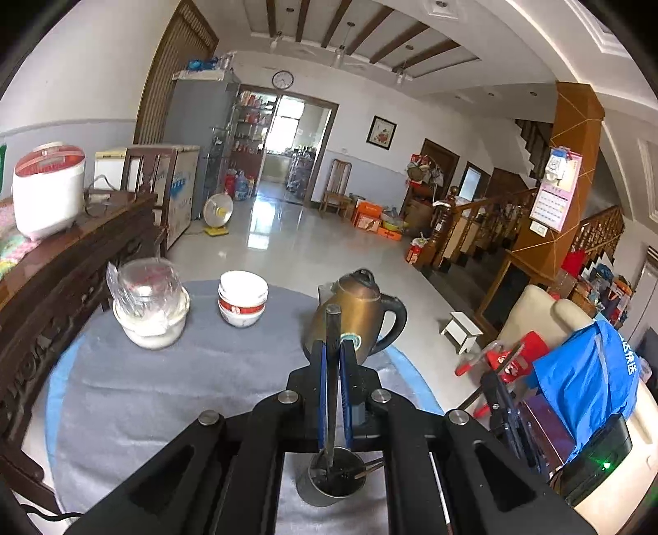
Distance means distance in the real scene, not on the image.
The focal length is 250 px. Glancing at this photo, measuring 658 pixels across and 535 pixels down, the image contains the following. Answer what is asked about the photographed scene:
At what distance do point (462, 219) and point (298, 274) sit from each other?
219.1cm

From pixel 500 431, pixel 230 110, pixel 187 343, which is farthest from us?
pixel 230 110

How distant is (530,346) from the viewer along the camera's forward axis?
1250 mm

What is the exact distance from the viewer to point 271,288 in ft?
2.56

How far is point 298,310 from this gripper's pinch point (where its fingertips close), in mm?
595

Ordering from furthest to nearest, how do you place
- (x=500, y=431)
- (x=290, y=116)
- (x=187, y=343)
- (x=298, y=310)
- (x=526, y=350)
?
(x=290, y=116)
(x=526, y=350)
(x=298, y=310)
(x=187, y=343)
(x=500, y=431)

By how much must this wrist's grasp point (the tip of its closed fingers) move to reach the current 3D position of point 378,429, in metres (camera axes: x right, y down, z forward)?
(0.016, 0.012, -0.060)

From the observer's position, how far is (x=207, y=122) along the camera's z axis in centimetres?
203.8

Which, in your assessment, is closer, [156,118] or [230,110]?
[156,118]

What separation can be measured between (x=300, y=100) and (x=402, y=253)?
314.5 cm

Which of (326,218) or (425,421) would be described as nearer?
(425,421)

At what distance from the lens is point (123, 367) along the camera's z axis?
360 millimetres

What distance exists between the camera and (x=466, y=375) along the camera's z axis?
156.1cm

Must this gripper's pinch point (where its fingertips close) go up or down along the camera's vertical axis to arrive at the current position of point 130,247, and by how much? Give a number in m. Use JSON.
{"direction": "up", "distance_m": 0.149}

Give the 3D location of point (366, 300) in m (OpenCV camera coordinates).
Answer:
(0.074, 0.034, 0.493)

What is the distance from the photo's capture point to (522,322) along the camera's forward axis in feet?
4.55

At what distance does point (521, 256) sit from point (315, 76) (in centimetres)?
411.6

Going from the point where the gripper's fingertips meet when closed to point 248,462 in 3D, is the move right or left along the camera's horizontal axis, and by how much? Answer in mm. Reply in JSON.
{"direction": "left", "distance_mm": 21}

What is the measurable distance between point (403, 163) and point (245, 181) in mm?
2951

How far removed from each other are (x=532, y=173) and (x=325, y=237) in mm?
4453

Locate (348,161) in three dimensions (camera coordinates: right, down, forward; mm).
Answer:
(356, -2195, 4204)

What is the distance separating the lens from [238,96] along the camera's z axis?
3246 millimetres

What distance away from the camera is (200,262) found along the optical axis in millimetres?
1897

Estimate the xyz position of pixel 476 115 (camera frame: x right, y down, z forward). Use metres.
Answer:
(2.938, -3.313, 3.555)

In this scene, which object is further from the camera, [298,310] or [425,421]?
[298,310]

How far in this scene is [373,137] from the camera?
403.1 centimetres

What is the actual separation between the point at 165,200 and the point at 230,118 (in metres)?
2.28
